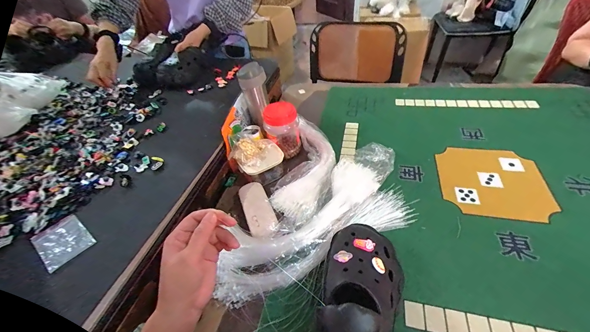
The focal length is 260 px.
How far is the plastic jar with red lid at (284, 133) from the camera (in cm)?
71.8
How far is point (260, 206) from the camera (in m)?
0.579
